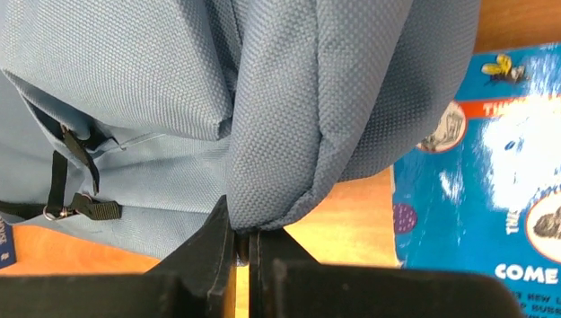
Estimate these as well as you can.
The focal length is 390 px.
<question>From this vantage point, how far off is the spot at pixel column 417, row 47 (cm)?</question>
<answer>9.0cm.</answer>
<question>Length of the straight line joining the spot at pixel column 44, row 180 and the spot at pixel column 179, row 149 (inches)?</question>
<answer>5.8in.</answer>
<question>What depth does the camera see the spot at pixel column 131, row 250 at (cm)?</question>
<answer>20.8cm.</answer>
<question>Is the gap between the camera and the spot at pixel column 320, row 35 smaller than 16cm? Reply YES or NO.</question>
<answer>YES.</answer>
